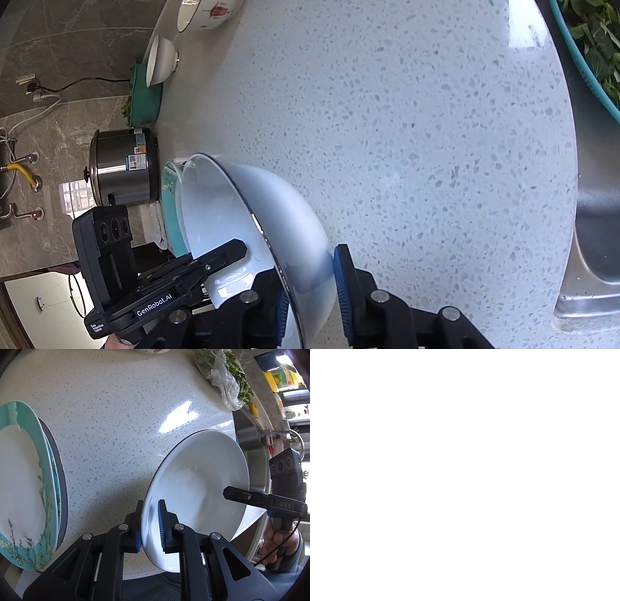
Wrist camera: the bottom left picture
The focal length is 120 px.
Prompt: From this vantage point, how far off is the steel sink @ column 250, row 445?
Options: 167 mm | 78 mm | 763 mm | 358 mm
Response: 763 mm

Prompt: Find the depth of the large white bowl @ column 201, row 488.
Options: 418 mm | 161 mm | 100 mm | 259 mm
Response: 161 mm

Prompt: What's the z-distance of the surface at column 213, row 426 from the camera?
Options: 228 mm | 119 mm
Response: 228 mm

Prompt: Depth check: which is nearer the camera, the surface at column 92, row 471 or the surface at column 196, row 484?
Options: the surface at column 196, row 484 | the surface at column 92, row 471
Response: the surface at column 92, row 471

